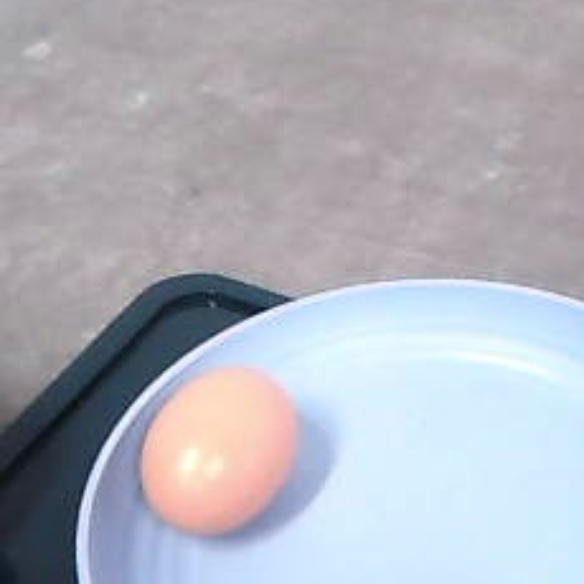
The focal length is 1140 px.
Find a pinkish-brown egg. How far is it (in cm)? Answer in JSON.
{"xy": [219, 445], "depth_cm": 33.1}
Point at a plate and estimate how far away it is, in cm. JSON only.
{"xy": [524, 488], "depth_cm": 35.8}
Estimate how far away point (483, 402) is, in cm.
38.3
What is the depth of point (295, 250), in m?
0.469
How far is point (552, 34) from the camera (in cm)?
59.6
